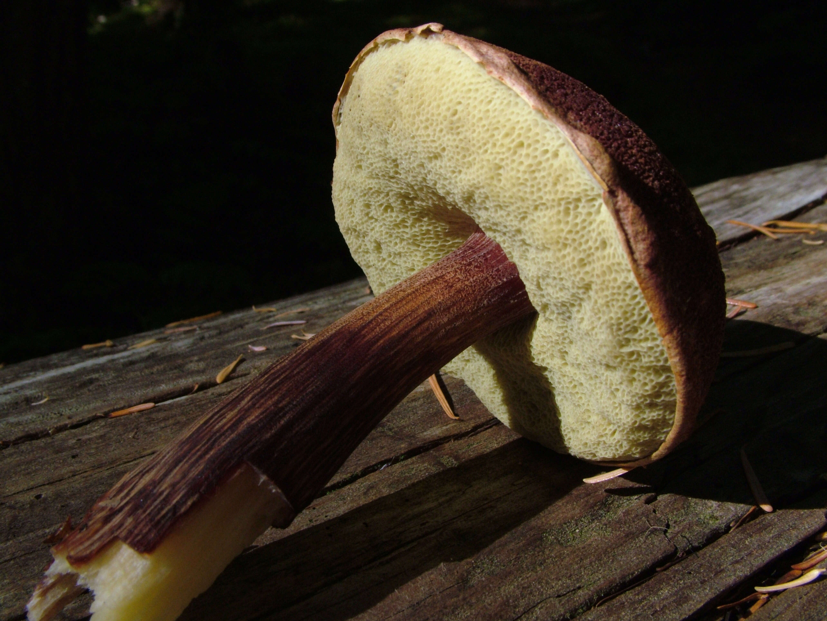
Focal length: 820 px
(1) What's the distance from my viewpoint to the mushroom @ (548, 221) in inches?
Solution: The mushroom @ (548, 221) sits about 5.4 inches away.
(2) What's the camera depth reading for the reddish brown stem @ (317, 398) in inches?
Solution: About 5.9 inches.
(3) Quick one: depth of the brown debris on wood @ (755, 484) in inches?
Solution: I'd say 7.0 inches.
